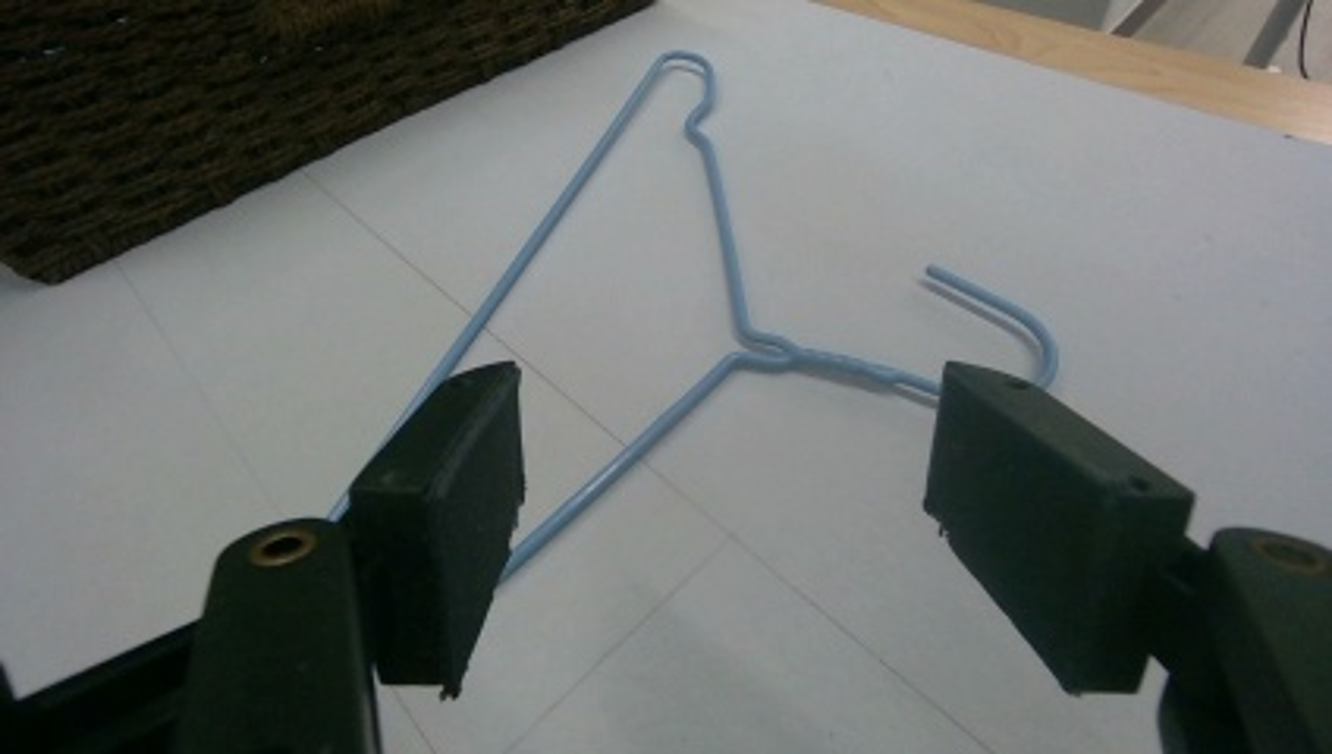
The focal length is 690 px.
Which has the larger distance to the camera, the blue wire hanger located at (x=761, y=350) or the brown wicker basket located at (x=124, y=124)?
The brown wicker basket
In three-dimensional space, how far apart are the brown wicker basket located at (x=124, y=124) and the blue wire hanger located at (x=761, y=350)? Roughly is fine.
29 centimetres
